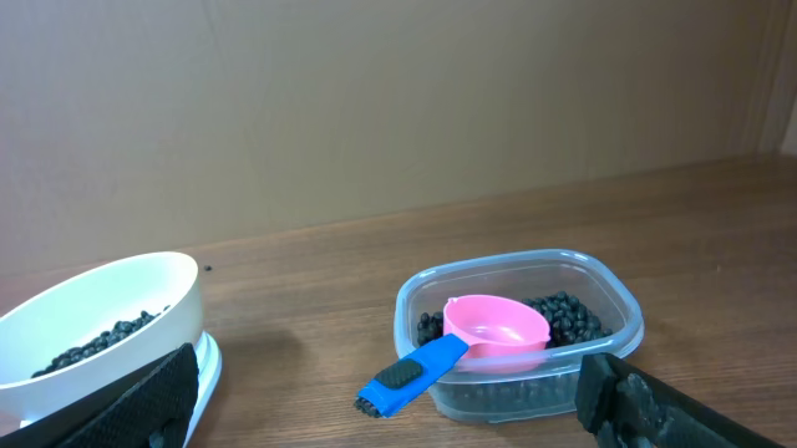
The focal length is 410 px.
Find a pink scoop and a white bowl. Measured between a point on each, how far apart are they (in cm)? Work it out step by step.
Pink scoop: pixel (499, 325), depth ≈ 30.4 cm
White bowl: pixel (54, 324), depth ≈ 36.2 cm
Difference across the image ≈ 38.8 cm
Depth difference = 36.2 − 30.4 = 5.8 cm
Distance = √(difference across the image² + depth difference²) = √(38.8² + 5.8²) = 39.2 cm
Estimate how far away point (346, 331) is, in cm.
39.9
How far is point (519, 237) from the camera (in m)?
0.501
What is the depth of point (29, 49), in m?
0.528
